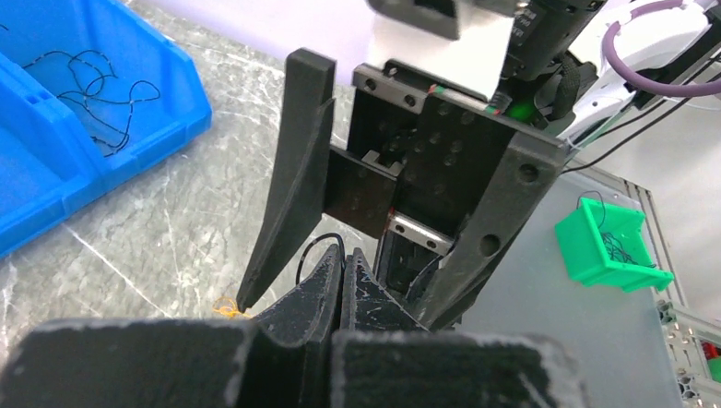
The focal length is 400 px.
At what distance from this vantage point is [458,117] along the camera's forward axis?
16.4 centimetres

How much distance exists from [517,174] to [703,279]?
5.008 ft

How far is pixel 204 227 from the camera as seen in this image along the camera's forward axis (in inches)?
18.74

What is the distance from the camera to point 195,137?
0.541 metres

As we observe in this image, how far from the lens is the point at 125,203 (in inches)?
18.08

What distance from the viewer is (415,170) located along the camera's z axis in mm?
190

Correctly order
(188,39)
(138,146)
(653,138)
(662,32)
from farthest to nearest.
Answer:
(653,138)
(188,39)
(138,146)
(662,32)

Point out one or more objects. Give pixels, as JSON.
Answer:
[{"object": "black strand", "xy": [342, 245]}]

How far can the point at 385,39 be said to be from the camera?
0.176 m

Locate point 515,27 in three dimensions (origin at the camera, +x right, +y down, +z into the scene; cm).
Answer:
(7.9, -8.9, 20.0)

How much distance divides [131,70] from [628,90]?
0.604m

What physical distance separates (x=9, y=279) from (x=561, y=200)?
800 millimetres

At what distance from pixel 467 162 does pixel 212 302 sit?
35.5 cm

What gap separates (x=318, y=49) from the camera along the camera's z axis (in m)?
0.708

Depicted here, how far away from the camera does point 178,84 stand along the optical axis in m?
0.490

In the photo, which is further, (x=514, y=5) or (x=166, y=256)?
(x=166, y=256)

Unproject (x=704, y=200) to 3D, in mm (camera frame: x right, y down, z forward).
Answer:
(857, -8, 971)

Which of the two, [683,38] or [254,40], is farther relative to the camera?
[254,40]
